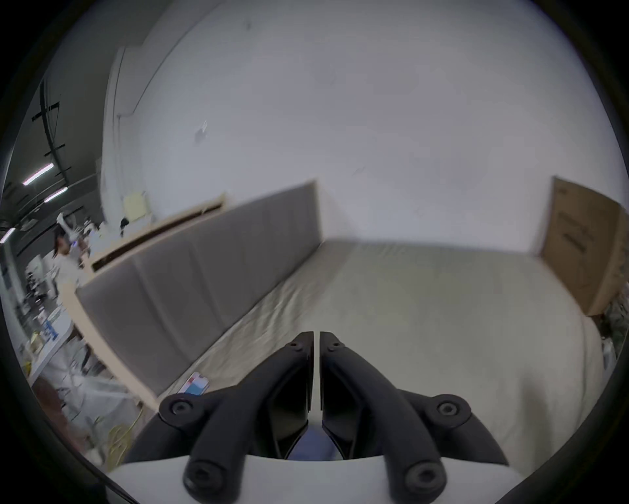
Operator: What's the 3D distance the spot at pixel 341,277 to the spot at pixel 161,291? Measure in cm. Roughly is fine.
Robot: approx 65 centimetres
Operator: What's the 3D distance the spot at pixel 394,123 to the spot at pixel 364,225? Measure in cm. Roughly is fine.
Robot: approx 61 centimetres
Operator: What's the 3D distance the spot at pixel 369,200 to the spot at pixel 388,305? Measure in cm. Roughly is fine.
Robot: approx 64 centimetres
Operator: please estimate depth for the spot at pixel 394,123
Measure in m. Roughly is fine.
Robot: Its depth is about 0.75 metres.
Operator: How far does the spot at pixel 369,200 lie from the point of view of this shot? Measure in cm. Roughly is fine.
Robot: About 100 centimetres.
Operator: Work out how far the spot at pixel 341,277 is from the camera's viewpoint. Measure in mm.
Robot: The depth is 778 millimetres.
